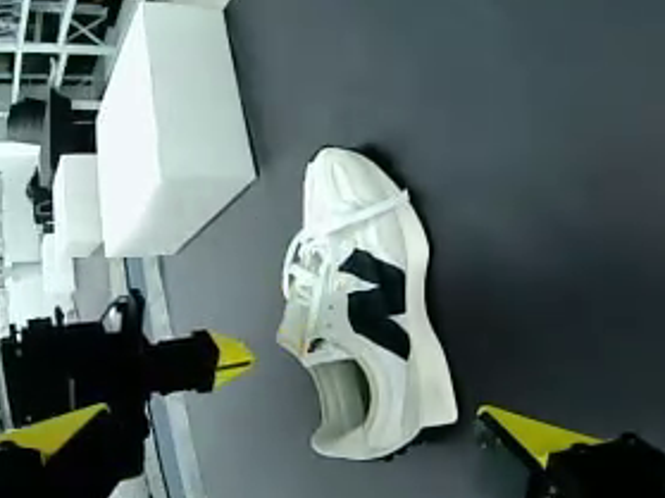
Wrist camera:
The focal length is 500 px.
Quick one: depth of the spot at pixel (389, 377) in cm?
Roughly 39.3 cm.
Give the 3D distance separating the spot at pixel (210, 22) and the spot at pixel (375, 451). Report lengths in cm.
Roughly 65.8 cm.
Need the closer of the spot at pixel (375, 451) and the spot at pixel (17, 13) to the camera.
The spot at pixel (375, 451).
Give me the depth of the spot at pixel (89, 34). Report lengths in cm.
Roughly 379.8 cm.
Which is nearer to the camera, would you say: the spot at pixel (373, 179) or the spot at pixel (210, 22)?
The spot at pixel (373, 179).
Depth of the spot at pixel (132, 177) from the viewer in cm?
Roughly 70.2 cm.
